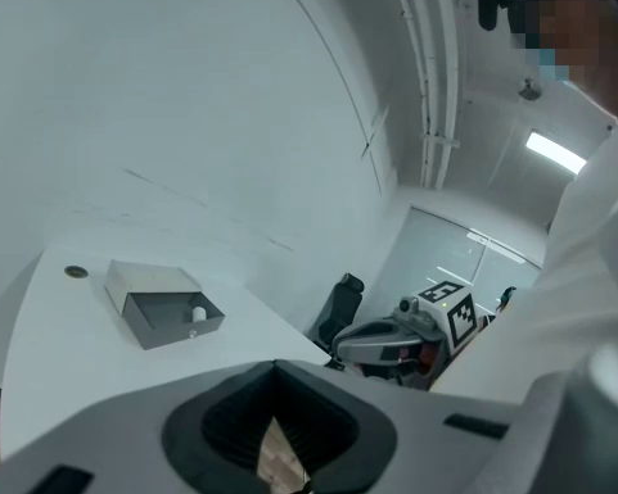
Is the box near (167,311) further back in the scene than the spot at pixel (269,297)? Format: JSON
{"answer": false}
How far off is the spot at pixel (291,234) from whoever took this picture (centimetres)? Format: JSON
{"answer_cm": 114.9}
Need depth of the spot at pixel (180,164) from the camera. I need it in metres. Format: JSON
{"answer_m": 0.521}
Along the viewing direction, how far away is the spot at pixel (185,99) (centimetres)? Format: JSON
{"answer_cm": 44.9}
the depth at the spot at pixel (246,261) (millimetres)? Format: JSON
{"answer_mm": 933}
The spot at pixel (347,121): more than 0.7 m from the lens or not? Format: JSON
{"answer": true}
